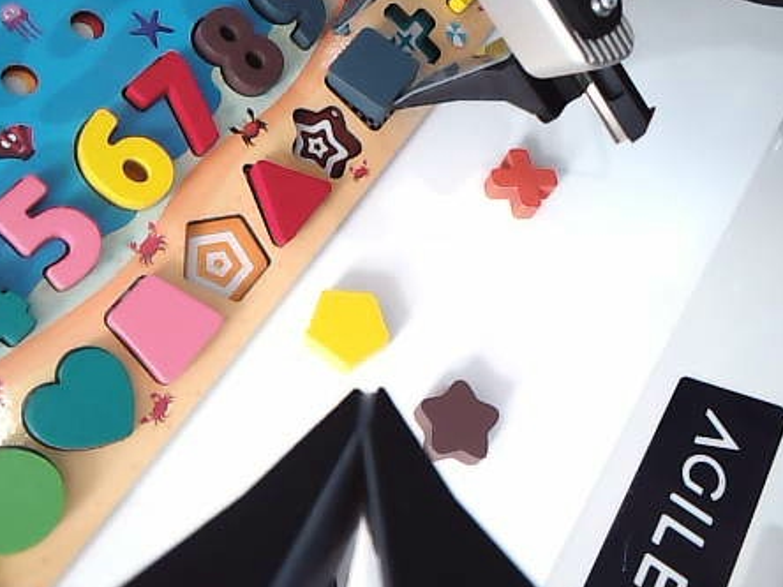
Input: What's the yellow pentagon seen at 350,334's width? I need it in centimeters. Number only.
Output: 3.9
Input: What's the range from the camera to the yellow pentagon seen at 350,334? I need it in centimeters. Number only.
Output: 39.2
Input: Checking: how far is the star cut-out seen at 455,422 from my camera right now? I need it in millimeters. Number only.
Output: 389
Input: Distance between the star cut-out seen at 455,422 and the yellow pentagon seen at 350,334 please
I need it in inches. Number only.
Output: 2.6
